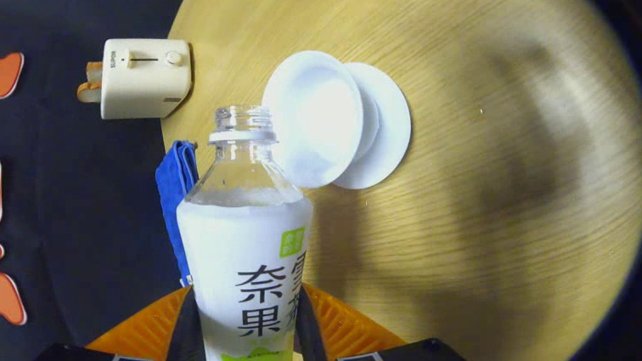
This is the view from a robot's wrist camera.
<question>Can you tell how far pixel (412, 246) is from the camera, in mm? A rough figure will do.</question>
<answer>It's about 170 mm away.</answer>
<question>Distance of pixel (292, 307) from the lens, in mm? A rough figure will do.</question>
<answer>I'd estimate 110 mm.</answer>
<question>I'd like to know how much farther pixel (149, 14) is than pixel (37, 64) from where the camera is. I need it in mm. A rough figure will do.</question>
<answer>Estimated 216 mm.</answer>
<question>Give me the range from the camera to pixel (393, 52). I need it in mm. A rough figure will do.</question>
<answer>Roughly 161 mm from the viewpoint.</answer>
